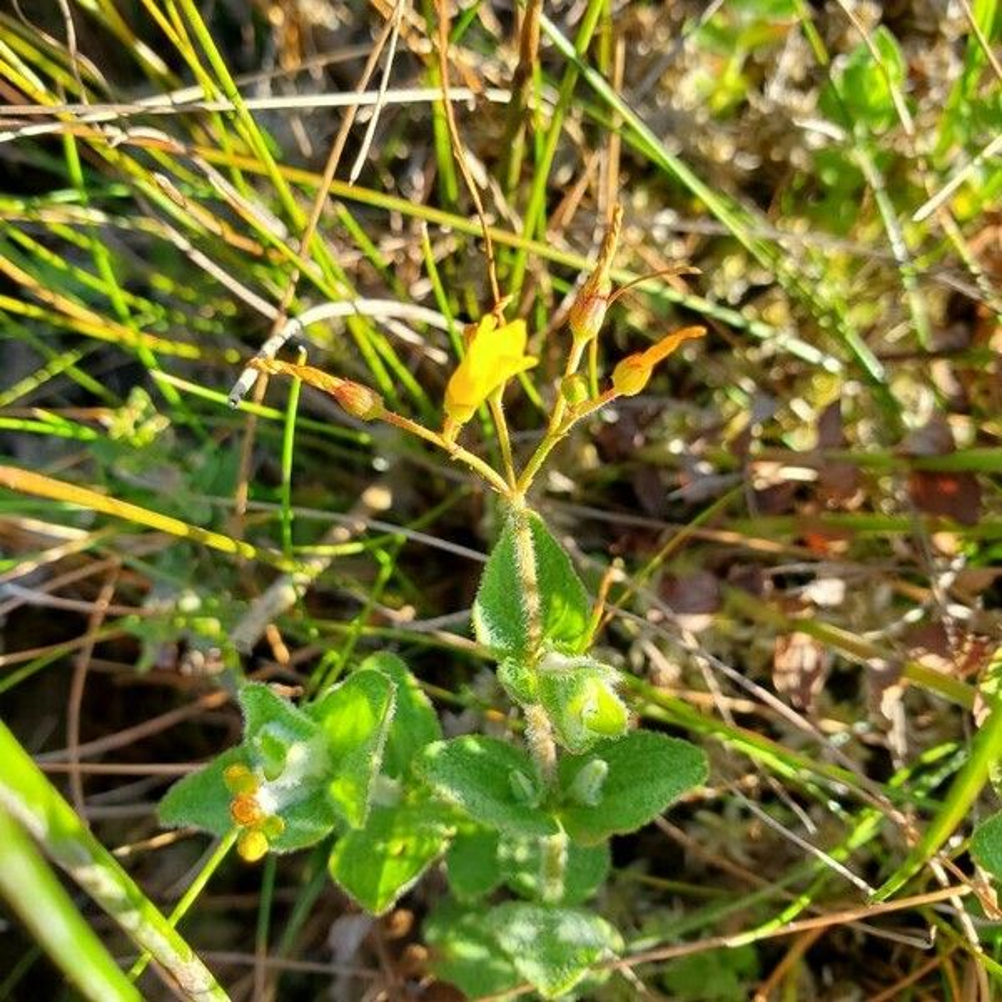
[request] To pick up the flowering plant at [475, 780], how wide is it across, in centimeters?
[reply] 5.4
[request] Let me know the depth of the green leaf at [356, 738]. Answer in centimeters.
[reply] 22.0
[request] How much does the orange bud at [597, 286] measure along its longest side, in centimeters?
[reply] 1.4
[request] How long is it, the leaf pair at [576, 802], in centimeters?
[reply] 3.2
[request] Give an estimate of the overall length of the green leaf at [356, 738]. Answer in centimeters.
[reply] 1.8
